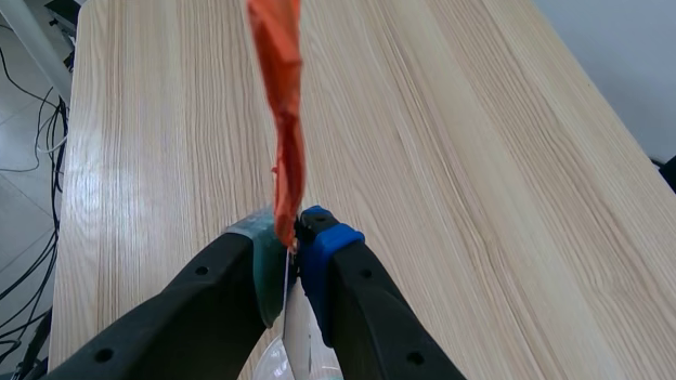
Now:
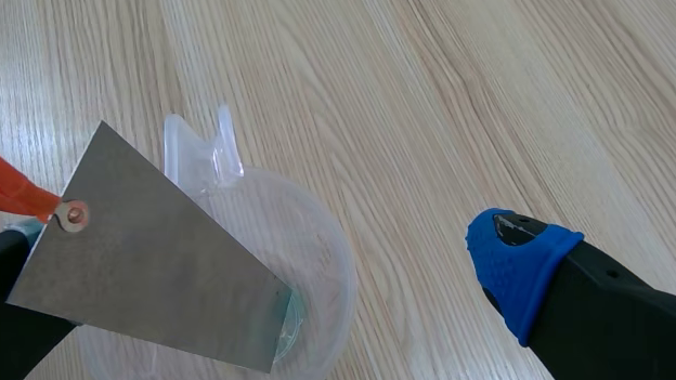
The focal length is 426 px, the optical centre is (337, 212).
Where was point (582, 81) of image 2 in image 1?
[572, 248]
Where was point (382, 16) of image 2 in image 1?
[427, 185]
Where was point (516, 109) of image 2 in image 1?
[521, 266]
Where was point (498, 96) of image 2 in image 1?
[509, 255]
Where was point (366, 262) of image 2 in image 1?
hidden
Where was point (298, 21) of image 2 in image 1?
[366, 184]
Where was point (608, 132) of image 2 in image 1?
[590, 290]
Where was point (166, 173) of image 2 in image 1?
hidden
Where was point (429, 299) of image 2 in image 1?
out of view
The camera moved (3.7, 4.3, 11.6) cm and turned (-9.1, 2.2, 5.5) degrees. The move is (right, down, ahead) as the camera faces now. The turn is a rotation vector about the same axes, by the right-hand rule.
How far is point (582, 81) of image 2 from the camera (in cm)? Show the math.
Same point in image 1: (572, 248)
Lens distortion: small
Corrected for the turn = (572, 248) rotated by (9.1, -2.2, -5.5) degrees = (551, 159)
Parallax in y = 159 − 81 = 78 px
Pixels from centre = 159 − 212 = -53 px
Depth = (focal length × move down − pixels from centre × move ahead) ÷ parallax = (426 × 4.3 − (-53) × 11.6) ÷ 78 = (1831.8 − (-614.8)) ÷ 78 = 2446.6 ÷ 78 = 31.4 cm
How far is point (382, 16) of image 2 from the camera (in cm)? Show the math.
Same point in image 1: (427, 185)
Lens distortion: small
Corrected for the turn = (427, 185) rotated by (9.1, -2.2, -5.5) degrees = (406, 108)
Parallax in y = 108 − 16 = 92 px
Pixels from centre = 108 − 212 = -104 px
Depth = (focal length × move down − pixels from centre × move ahead) ÷ parallax = (426 × 4.3 − (-104) × 11.6) ÷ 92 = (1831.8 − (-1206.4)) ÷ 92 = 3038.2 ÷ 92 = 33.0 cm
